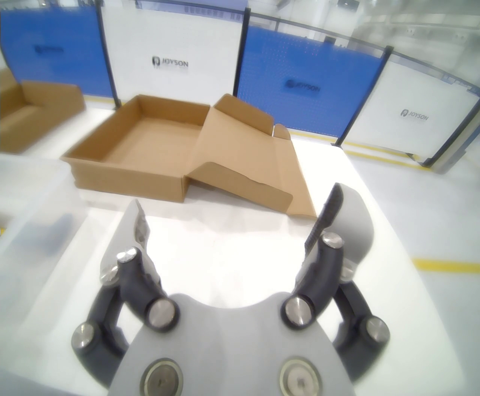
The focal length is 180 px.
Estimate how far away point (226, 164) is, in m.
0.363
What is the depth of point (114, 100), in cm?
232.5
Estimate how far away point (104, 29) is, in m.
1.776
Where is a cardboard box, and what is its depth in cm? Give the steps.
Position in the image: (155, 144)
Edges: (90, 135), (296, 159)
Size in pixels = √((296 - 90)² + (159 - 135)²) = 207 px
Physical size ≈ 48.9 cm
Distance = focal length · physical size / size in pixels = 180 · 48.9 / 207 = 42.5 cm
